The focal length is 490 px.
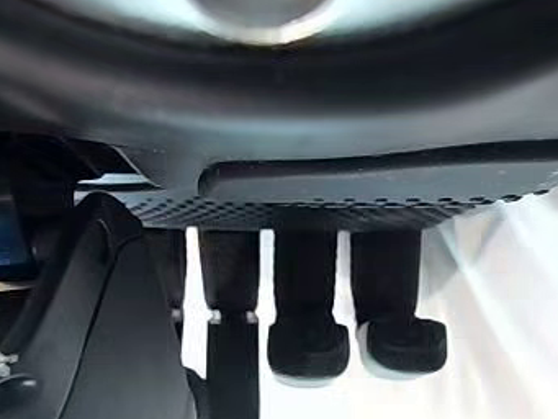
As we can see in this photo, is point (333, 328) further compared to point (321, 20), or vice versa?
point (333, 328)

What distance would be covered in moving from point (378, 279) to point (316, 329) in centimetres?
2.2

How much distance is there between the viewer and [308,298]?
0.141 meters

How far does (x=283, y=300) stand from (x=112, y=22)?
0.104 meters

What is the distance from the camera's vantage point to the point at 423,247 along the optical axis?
0.145 metres

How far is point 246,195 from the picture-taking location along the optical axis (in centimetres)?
7.7

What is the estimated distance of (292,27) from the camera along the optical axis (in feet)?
0.172

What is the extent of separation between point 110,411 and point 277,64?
0.148ft

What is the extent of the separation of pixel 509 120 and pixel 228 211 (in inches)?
2.01

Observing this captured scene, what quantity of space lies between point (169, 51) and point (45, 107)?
0.014 metres

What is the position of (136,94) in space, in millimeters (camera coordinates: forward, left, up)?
(51, 14, 12)

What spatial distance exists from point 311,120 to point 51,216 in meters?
0.033

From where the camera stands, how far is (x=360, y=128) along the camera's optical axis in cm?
5.7

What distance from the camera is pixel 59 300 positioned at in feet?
0.169

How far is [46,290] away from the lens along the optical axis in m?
0.052

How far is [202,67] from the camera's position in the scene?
0.052 m

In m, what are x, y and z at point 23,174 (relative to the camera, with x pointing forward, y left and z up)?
(0.056, 0.030, 0.004)

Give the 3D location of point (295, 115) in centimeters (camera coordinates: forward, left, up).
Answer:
(5.5, -0.2, 1.0)

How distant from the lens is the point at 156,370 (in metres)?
0.068
